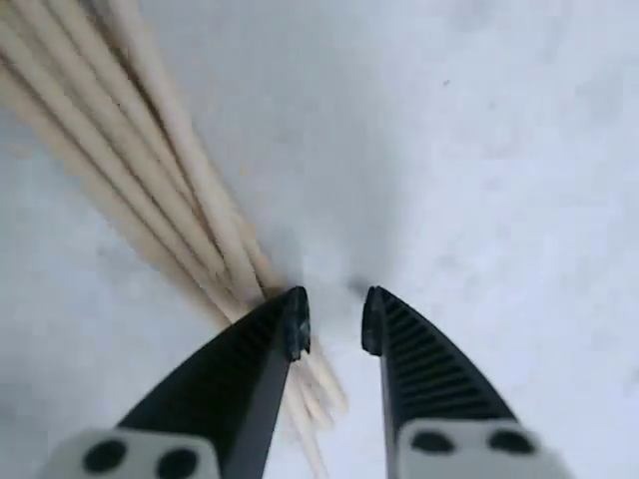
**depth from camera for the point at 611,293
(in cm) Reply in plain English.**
The range from the camera to the point at 611,293 is 14.5 cm.

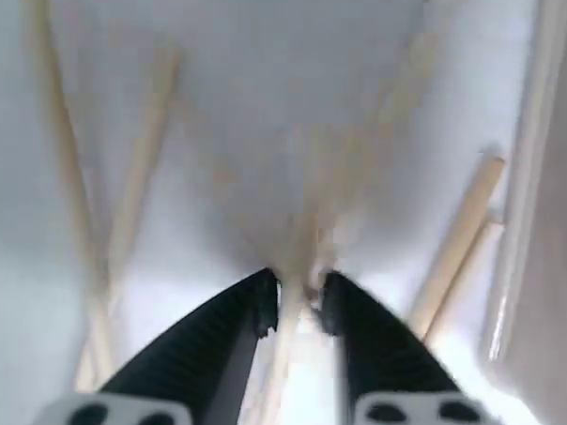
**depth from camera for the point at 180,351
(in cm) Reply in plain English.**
The range from the camera to the point at 180,351 is 9.6 cm.

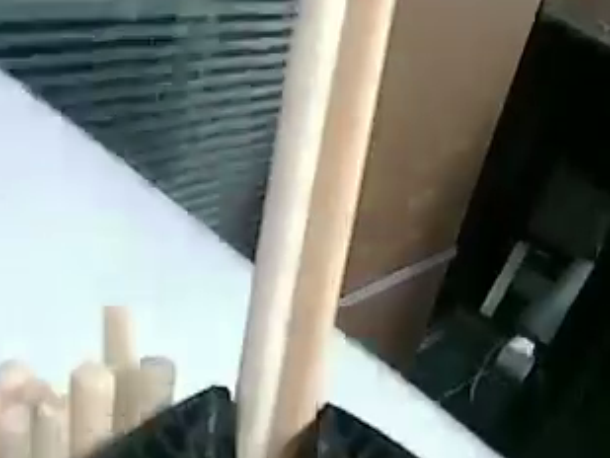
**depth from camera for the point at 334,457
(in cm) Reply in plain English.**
The range from the camera to the point at 334,457 is 12.0 cm.

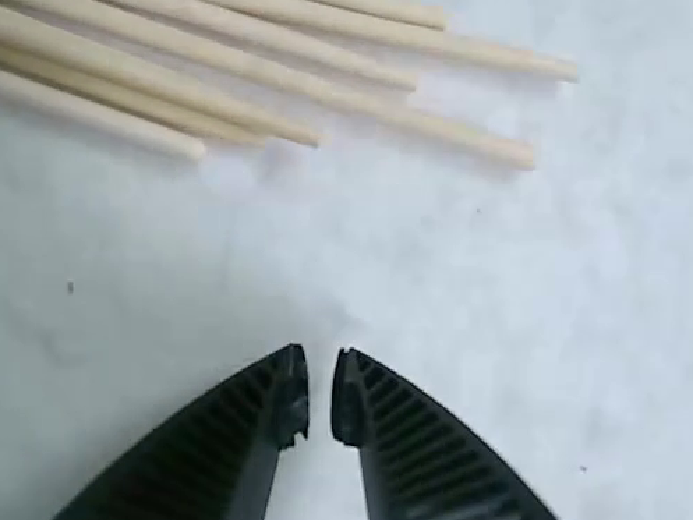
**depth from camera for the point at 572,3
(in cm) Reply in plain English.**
The range from the camera to the point at 572,3 is 16.9 cm.

